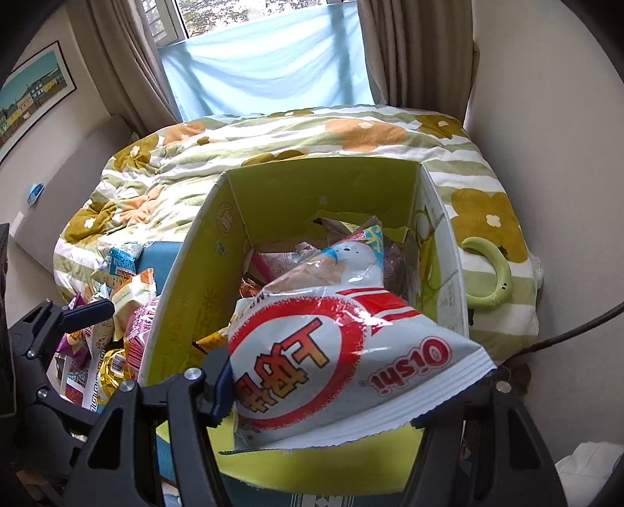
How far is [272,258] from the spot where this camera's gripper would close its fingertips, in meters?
0.170

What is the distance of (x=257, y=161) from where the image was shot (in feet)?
2.576

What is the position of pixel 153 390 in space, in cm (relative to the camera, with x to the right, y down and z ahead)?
(-5.8, 4.6, 6.5)

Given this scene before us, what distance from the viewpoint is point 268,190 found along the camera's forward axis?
295mm

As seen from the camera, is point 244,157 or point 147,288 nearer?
point 147,288

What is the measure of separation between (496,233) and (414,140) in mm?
444

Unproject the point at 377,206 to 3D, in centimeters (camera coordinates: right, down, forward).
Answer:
(8.3, -7.6, 29.7)

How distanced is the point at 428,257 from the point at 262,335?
7.99 inches

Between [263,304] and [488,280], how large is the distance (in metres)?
0.544

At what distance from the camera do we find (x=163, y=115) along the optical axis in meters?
1.052

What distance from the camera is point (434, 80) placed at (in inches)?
32.30

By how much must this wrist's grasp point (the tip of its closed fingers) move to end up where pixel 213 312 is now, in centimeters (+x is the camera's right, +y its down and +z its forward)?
(-11.5, 1.8, 12.8)

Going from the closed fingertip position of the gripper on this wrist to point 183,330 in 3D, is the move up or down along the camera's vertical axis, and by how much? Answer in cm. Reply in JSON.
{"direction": "down", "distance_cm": 2.8}

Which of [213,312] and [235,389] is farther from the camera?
[213,312]

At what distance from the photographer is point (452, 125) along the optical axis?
0.787 meters

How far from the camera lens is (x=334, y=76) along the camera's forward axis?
1023mm

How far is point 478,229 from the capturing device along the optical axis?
0.505m

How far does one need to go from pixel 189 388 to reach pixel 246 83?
1537mm

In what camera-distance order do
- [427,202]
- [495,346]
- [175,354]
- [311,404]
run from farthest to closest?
[495,346] > [427,202] > [175,354] > [311,404]

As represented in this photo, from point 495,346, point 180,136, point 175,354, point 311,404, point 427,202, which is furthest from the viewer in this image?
point 180,136

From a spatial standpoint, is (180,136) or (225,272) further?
(180,136)

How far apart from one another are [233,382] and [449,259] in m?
0.183

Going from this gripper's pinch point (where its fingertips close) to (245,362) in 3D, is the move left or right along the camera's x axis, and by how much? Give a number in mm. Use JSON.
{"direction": "left", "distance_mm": 25}

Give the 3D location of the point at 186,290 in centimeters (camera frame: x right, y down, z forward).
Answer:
(-12.6, 2.5, 21.5)

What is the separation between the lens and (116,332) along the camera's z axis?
284mm

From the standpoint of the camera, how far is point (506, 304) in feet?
1.318

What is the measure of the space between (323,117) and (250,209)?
764 millimetres
